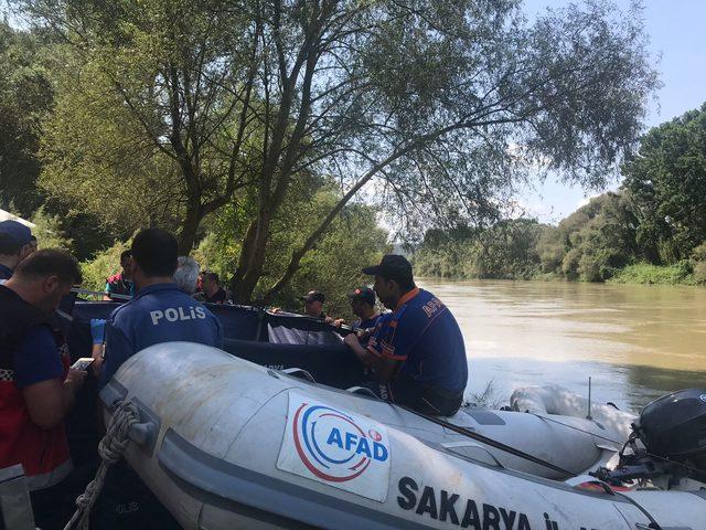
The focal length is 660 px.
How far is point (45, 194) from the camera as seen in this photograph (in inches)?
850

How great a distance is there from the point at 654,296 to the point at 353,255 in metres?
33.7

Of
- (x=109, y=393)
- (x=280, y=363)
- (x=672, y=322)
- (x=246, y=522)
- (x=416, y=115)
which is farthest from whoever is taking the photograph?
(x=672, y=322)

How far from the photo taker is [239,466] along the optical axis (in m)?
2.04

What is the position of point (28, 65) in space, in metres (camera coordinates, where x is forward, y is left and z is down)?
(18.91, 9.35, -5.73)

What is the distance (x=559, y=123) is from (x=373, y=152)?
3.15 meters

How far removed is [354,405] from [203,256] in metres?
15.4

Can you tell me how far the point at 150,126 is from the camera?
10008mm

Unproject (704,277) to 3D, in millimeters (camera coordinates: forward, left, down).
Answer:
(57250, -30615, 1105)

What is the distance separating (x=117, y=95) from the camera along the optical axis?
31.2 feet

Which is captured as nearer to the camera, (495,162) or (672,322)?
(495,162)

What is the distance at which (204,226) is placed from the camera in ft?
54.9

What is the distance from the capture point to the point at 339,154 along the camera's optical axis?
1185 centimetres

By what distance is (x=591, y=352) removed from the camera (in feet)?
64.4

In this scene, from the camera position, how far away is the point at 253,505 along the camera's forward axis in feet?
6.61

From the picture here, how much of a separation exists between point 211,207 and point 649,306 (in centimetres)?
3100

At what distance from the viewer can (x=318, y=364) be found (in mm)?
5090

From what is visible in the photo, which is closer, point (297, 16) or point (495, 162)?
point (297, 16)

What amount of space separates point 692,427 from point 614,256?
75124 millimetres

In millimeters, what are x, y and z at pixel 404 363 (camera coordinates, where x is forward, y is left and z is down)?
(3939, -308, 592)

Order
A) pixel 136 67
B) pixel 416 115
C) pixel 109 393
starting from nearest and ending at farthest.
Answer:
pixel 109 393 → pixel 136 67 → pixel 416 115

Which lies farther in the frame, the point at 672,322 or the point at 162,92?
the point at 672,322

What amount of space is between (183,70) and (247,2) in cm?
128
